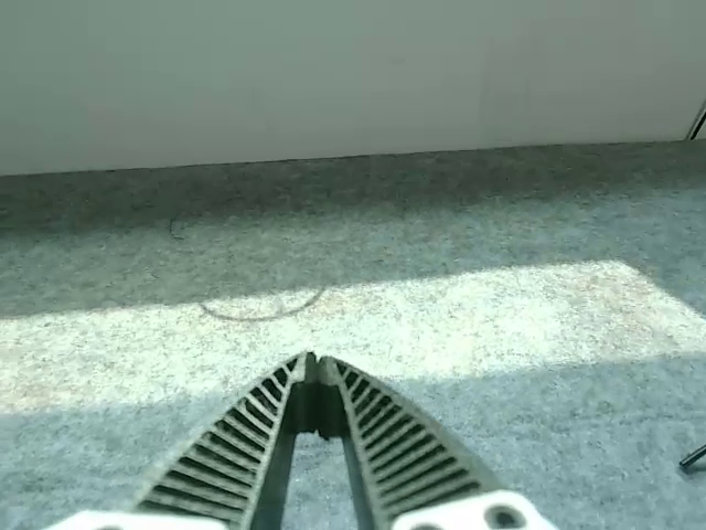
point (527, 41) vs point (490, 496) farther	point (527, 41)
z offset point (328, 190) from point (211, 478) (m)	0.331
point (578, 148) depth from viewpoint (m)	0.482
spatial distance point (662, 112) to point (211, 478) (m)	0.543
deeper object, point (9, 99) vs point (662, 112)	point (662, 112)
